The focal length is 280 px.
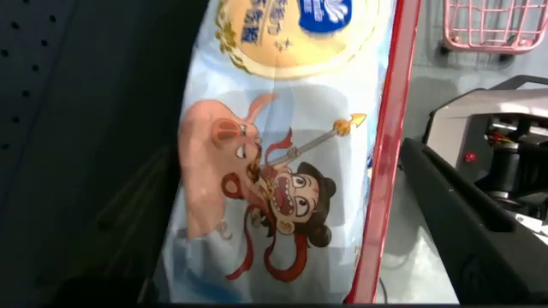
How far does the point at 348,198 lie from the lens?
9.1 centimetres

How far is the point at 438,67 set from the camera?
102.4 centimetres

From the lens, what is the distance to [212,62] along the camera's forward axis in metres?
0.106

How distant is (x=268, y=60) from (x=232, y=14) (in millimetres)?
25

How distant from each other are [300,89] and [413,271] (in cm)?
102.6

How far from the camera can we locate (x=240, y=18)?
104mm

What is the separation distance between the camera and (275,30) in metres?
0.099

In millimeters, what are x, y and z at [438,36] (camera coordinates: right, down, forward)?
(600, -444, 1008)

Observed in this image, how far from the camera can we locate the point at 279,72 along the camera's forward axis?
97 millimetres

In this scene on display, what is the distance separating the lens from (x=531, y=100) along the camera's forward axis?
2.290ft

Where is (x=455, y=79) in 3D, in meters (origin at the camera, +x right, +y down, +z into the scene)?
(0.664, -0.288, 1.017)

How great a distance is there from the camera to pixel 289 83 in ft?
0.311

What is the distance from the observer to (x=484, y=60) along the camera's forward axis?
3.333 feet

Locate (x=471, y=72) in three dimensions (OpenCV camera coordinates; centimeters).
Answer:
(72.0, -31.5, 101.1)

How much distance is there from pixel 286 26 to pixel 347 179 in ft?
0.187
